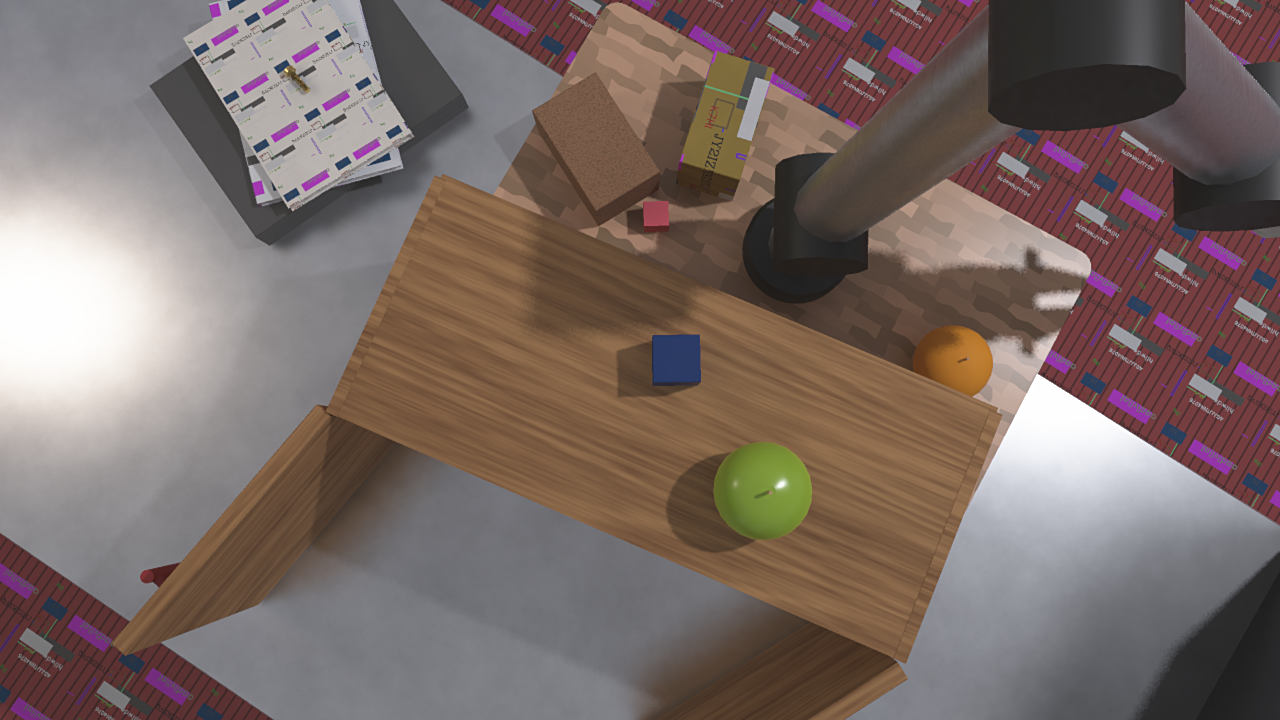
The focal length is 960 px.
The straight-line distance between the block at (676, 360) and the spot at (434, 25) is 21 inches.
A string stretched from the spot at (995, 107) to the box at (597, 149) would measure 21 inches.
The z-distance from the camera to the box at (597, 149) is 37 inches.
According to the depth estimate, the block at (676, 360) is 27 inches from the camera.
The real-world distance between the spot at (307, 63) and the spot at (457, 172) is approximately 7 inches.
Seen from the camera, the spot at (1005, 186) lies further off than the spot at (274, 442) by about 26 inches.
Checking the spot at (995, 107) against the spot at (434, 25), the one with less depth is the spot at (995, 107).
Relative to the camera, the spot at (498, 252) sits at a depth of 29 inches.
